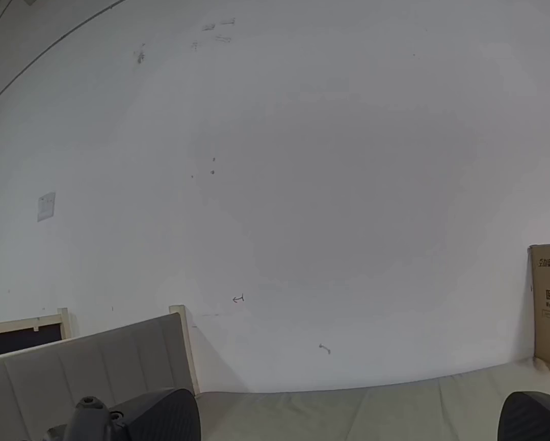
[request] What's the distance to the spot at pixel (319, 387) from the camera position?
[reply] 40.5 in
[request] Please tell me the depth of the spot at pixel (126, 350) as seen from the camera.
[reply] 31.4 in
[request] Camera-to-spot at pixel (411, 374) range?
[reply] 37.1 in
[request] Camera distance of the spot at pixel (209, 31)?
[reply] 58.0 in
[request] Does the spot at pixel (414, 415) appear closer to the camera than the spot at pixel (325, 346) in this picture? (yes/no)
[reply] yes
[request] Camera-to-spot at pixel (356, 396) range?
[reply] 35.0 in
